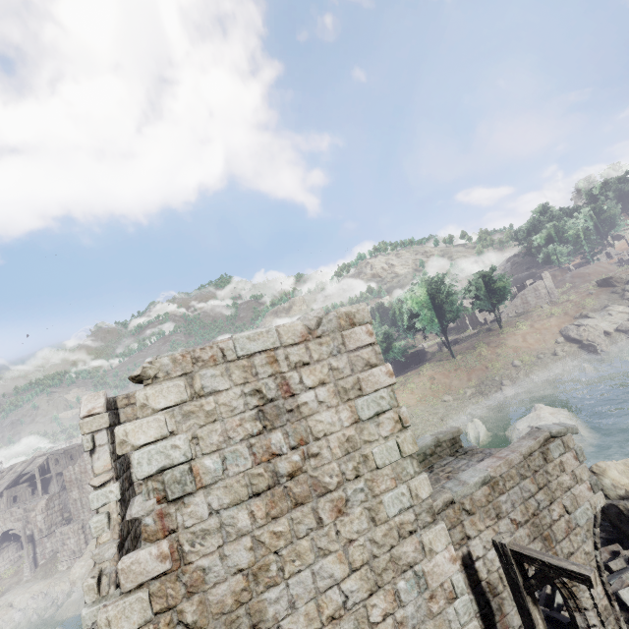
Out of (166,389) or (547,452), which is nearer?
(166,389)

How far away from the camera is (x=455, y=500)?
7.11 meters

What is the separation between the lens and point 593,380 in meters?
31.9

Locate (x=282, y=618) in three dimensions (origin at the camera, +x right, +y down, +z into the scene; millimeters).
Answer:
(-458, 4360, 4508)

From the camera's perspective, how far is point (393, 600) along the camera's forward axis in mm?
5086

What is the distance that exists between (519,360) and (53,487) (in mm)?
68094

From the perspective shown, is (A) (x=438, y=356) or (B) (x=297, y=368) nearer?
(B) (x=297, y=368)

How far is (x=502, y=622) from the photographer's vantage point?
680 cm

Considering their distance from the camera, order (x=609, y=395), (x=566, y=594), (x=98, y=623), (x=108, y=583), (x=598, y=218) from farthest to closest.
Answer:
(x=598, y=218), (x=609, y=395), (x=566, y=594), (x=108, y=583), (x=98, y=623)

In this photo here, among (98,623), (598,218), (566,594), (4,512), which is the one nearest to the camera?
(98,623)

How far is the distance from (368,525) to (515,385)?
37673 millimetres

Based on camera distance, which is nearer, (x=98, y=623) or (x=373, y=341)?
(x=98, y=623)

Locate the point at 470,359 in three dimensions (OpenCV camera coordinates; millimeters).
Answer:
(20803, 5972, 42000)

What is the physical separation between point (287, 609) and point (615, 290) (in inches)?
2193

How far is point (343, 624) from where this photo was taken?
4.69 meters

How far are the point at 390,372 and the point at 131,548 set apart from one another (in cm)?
717

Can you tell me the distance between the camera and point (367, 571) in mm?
5059

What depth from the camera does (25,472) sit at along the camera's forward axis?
45.2 m

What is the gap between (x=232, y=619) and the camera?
431 centimetres

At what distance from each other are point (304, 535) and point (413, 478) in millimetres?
2184

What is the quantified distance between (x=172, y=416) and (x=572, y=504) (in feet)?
33.1

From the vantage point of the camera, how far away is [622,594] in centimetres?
859

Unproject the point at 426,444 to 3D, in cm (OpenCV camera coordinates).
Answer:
(382, 446, 1078)
